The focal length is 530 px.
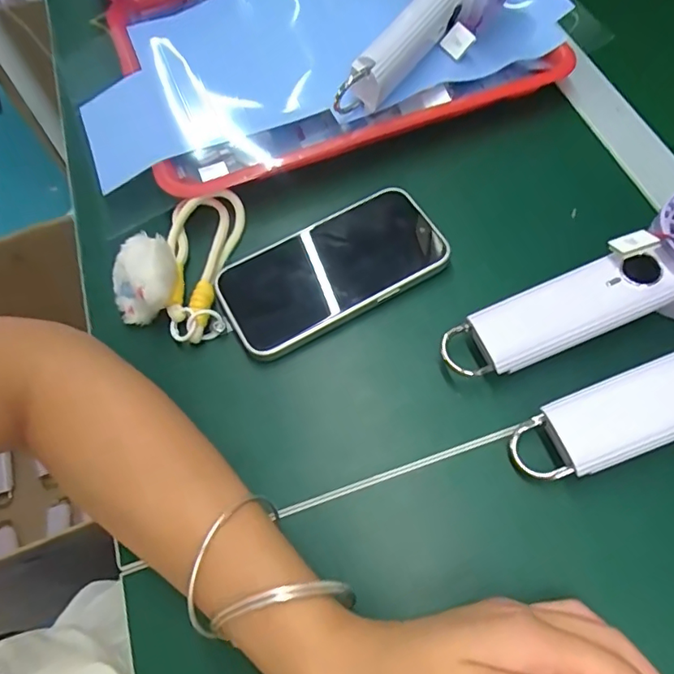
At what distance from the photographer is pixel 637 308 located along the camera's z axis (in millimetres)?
301

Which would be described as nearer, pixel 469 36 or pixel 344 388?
pixel 344 388

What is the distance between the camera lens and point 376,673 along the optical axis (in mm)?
199

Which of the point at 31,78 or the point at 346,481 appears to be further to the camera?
the point at 31,78

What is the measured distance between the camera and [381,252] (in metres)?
0.348

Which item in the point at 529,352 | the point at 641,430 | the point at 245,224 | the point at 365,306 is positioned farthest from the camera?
the point at 245,224

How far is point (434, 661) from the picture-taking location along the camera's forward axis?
19.4cm

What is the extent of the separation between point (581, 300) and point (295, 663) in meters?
0.235

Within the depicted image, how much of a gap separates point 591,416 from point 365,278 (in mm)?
154

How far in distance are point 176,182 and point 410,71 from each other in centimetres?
18.9

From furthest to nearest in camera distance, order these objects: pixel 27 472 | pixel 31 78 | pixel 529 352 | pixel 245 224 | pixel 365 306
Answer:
1. pixel 27 472
2. pixel 31 78
3. pixel 245 224
4. pixel 365 306
5. pixel 529 352

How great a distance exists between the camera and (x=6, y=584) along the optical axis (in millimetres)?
577

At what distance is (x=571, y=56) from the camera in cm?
40.6

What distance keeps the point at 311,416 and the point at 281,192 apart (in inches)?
6.55

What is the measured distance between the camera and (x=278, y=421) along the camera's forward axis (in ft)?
1.029

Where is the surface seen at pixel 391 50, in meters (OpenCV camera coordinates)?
(0.038, -0.201, 0.368)

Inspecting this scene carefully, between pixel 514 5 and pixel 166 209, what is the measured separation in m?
0.343

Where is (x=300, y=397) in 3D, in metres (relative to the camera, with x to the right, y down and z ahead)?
(-0.022, 0.037, 0.322)

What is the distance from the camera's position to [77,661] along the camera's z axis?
0.356 meters

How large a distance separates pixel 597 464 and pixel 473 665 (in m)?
0.131

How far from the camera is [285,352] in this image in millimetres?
327

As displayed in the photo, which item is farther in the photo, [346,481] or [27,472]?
[27,472]

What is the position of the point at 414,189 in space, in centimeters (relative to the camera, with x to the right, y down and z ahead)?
(5.5, -10.4, 37.0)
